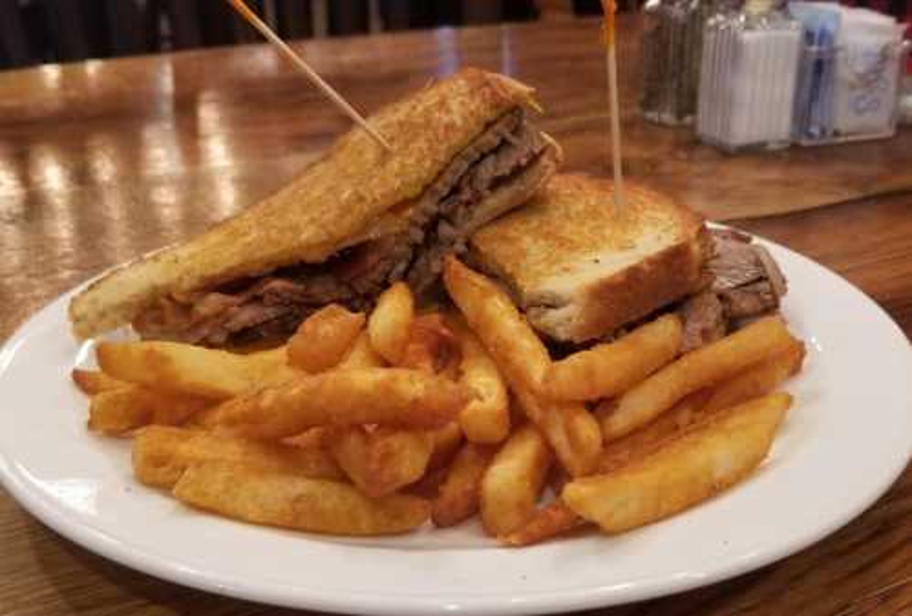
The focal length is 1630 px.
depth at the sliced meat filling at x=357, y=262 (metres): 0.576
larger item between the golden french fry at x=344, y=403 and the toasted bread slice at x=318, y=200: toasted bread slice
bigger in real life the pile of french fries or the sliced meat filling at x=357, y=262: pile of french fries
